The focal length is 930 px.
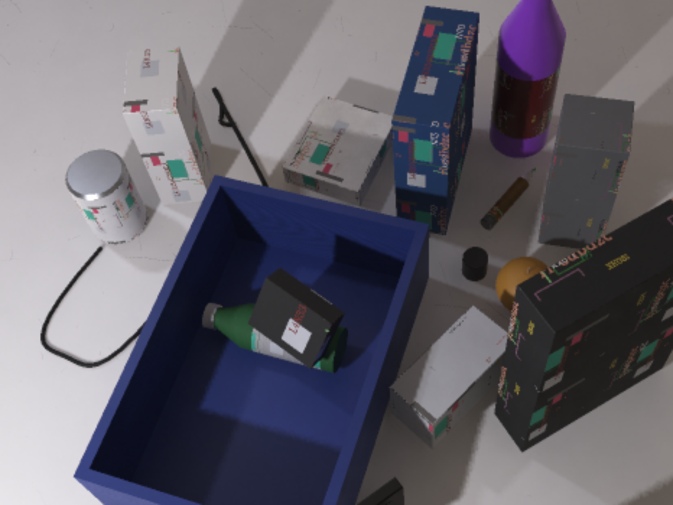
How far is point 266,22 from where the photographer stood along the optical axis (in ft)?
4.534

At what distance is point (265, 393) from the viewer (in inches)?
42.42

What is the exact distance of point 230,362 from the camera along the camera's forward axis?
1.101m

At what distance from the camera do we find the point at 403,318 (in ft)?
3.348

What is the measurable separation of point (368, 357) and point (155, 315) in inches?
9.99

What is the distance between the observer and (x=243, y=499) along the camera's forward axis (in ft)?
3.329

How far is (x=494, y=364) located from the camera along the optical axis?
3.275ft

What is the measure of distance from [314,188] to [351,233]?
148 millimetres

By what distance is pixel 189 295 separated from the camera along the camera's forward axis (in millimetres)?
1077

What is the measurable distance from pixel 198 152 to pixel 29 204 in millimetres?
255

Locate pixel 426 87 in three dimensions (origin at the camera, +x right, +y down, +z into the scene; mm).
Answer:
(98, -179, 1018)

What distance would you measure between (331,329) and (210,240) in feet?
0.662

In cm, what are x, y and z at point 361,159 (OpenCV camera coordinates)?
(3.2, -11.9, 119.9)

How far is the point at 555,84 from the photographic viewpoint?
112.1 cm
